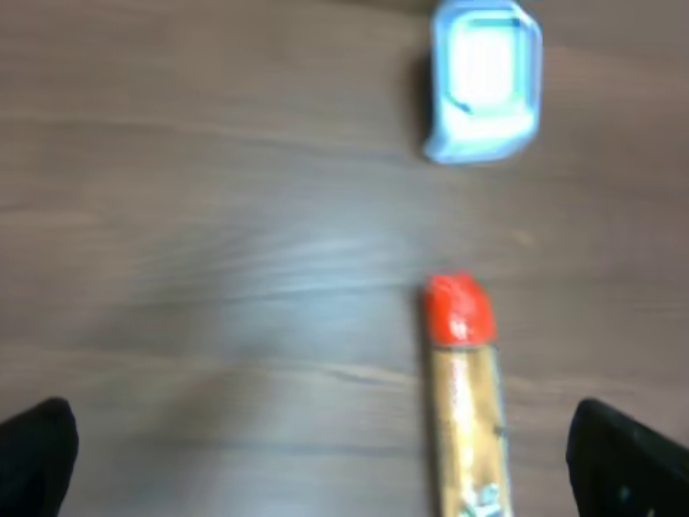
The nearer to the camera, of the spot at pixel (85, 285) and the spot at pixel (510, 376), is the spot at pixel (85, 285).
The camera is separated from the spot at pixel (49, 56) by 16.9 inches.
Looking at the spot at pixel (32, 131) and the spot at pixel (579, 262), what sits nearer the lens is the spot at pixel (32, 131).
The spot at pixel (348, 174) appears at a camera distance of 18.7 inches.
distance from the spot at pixel (546, 491) to the spot at pixel (49, 56) is roughly 25.4 inches
